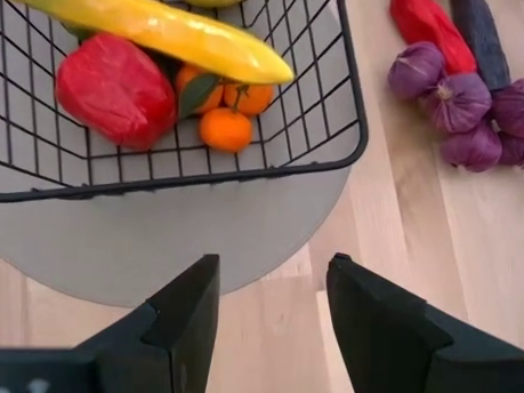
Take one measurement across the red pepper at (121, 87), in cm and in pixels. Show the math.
Real span ≈ 6.3 cm
Opposite edges: (95, 128), (144, 54)
Span in pixels = sqrt((144 - 95)^2 + (128 - 54)^2) = 89 px
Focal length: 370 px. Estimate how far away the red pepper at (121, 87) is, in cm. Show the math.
Depth = focal length * real span / span in pixels = 370 * 6.3 / 89 = 26.2 cm
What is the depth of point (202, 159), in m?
0.33
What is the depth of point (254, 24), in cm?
35.5
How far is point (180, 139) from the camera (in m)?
0.33
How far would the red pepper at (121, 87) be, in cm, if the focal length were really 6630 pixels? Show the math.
Depth = focal length * real span / span in pixels = 6630 * 6.3 / 89 = 469.3 cm
